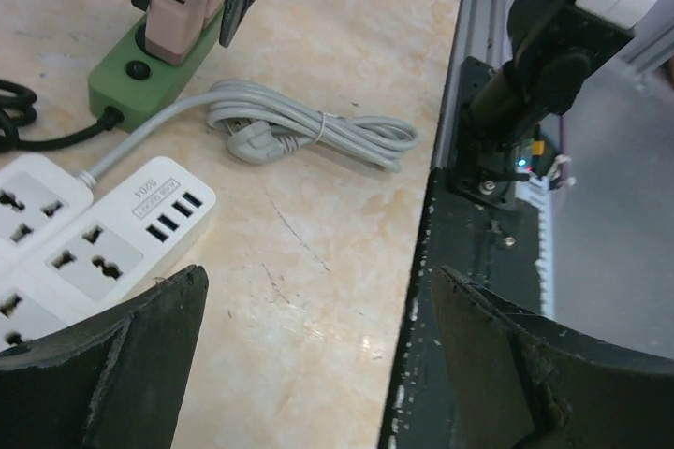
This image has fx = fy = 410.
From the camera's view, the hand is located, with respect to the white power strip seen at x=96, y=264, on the right.
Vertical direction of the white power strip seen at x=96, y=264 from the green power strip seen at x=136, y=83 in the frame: down
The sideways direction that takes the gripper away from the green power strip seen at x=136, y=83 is right.
